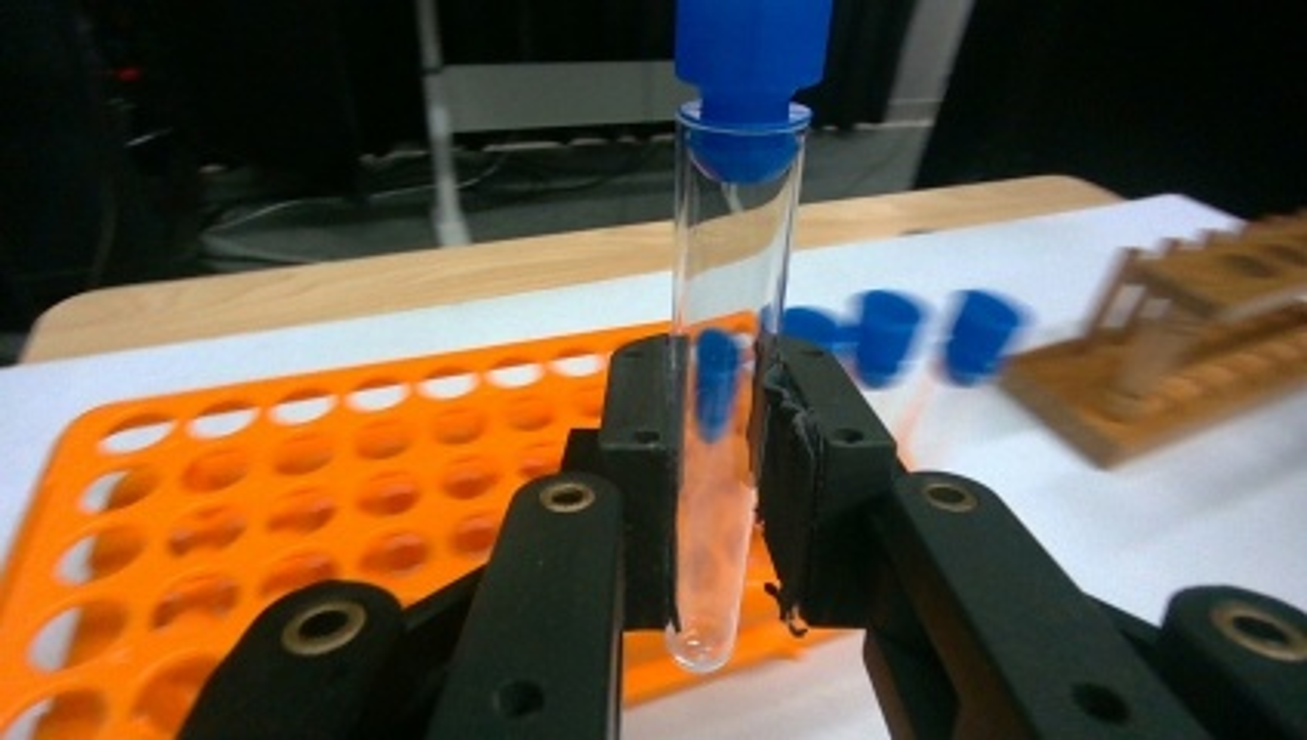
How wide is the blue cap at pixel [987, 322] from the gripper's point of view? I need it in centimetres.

approx. 1.3 centimetres

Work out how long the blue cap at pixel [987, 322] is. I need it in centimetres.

approx. 2.2 centimetres

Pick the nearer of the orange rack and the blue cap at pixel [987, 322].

the blue cap

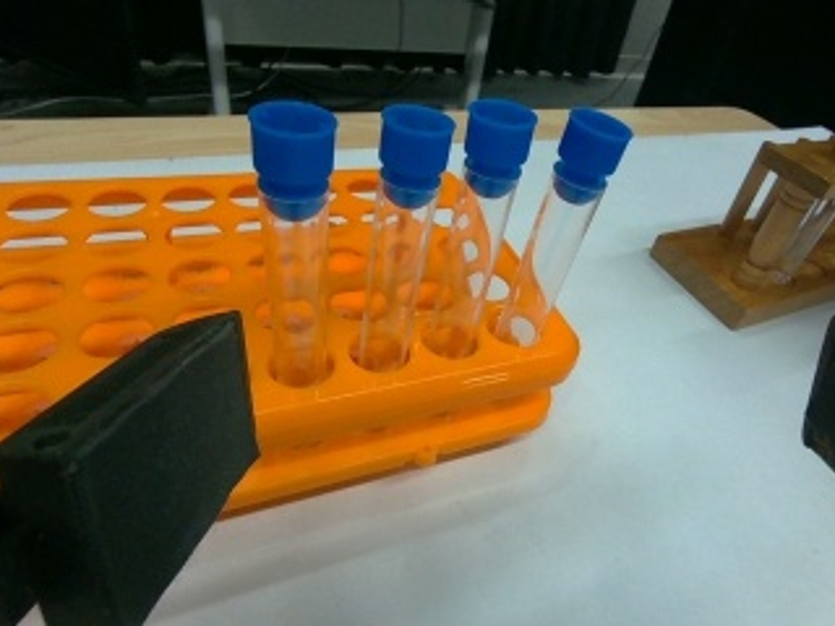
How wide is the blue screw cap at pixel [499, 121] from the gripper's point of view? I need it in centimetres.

approx. 1.5 centimetres

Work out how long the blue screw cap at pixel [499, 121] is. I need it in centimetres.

approx. 2.3 centimetres

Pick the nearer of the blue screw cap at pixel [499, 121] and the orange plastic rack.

the blue screw cap

